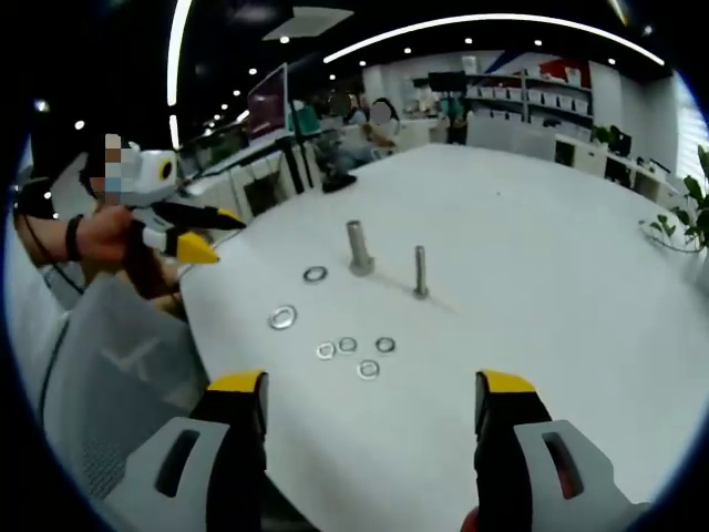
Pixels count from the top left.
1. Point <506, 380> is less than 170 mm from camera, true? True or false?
True.
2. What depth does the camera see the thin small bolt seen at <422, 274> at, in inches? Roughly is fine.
I'd estimate 9 in.
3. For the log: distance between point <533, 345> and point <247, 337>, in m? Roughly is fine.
0.31 m
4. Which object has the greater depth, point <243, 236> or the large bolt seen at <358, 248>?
That's point <243, 236>.
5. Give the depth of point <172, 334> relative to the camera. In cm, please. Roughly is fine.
Maybe 25 cm.
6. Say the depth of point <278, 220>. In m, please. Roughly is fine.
0.52 m or so.
